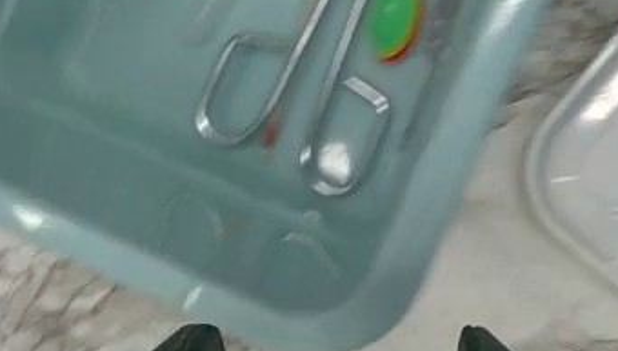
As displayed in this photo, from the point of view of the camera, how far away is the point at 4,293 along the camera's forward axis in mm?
383

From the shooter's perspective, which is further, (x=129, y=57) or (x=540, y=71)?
(x=129, y=57)

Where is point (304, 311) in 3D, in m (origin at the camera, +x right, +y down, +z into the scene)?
(-0.001, 0.035, 0.201)

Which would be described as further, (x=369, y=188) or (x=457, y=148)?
(x=369, y=188)

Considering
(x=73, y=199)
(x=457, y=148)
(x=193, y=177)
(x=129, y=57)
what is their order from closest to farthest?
(x=457, y=148)
(x=73, y=199)
(x=193, y=177)
(x=129, y=57)

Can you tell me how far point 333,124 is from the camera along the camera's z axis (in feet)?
1.114

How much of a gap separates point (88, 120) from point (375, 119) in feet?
0.396

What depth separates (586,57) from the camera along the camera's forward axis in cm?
32.3

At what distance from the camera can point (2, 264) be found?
1.255 ft

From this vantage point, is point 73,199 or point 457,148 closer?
point 457,148

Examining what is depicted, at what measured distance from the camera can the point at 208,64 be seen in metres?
0.353

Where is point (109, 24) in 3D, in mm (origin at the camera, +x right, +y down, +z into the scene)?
(-87, -66, 362)

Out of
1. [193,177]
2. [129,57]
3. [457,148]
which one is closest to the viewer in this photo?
[457,148]

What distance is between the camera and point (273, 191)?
340mm

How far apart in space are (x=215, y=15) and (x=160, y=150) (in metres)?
0.064

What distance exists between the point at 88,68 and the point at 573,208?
219 mm

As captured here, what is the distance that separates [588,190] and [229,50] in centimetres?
16.1

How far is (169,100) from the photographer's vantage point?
1.167ft

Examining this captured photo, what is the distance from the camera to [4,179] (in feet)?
0.733

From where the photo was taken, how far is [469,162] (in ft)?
0.626

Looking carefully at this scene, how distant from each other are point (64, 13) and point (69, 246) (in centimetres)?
17.2

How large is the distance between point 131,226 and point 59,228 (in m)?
0.020

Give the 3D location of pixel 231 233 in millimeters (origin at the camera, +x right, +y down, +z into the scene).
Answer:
(-24, 19, 257)
